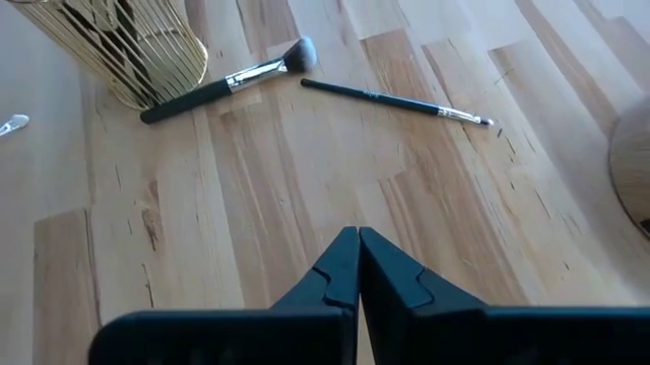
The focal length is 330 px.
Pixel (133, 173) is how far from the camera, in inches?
9.3 in
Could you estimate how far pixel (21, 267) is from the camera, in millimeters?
218 mm
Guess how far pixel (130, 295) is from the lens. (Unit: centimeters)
20.8 cm
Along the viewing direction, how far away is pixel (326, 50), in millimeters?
265 mm
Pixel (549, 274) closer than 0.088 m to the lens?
no
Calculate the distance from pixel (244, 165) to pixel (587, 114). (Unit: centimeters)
24.8 cm
